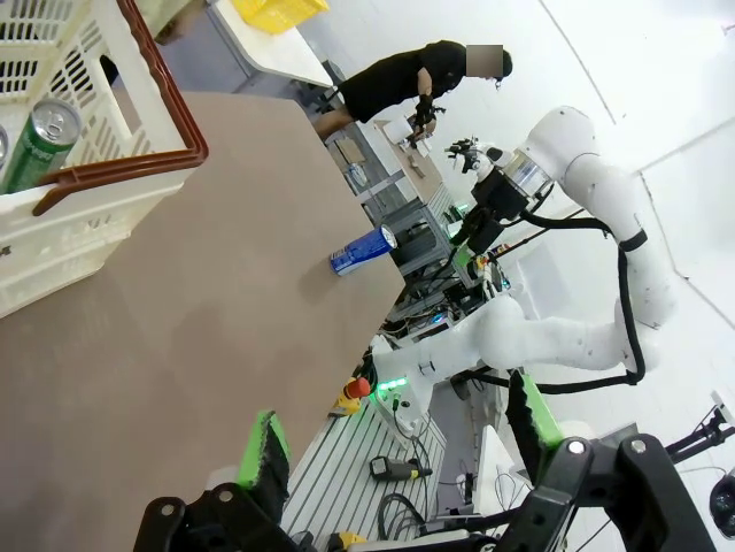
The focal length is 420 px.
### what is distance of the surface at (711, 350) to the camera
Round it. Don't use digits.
eight feet

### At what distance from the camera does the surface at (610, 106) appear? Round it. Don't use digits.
eleven feet

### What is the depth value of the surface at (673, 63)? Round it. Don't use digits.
nine feet

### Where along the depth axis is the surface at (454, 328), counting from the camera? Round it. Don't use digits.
three feet

